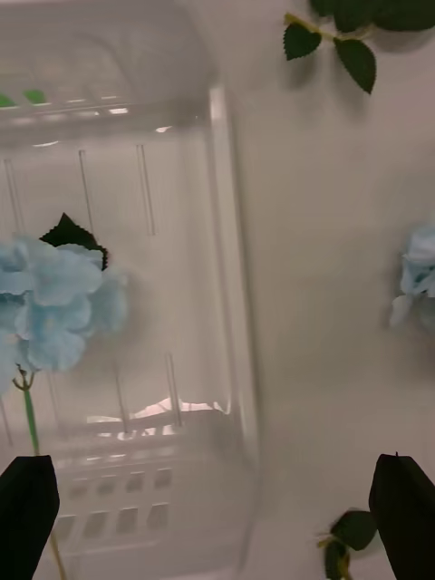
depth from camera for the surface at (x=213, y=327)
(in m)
0.323
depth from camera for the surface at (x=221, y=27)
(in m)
0.286
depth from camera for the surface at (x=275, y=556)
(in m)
0.374
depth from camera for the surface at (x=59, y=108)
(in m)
0.274
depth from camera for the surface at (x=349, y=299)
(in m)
0.330
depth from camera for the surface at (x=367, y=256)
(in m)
0.324
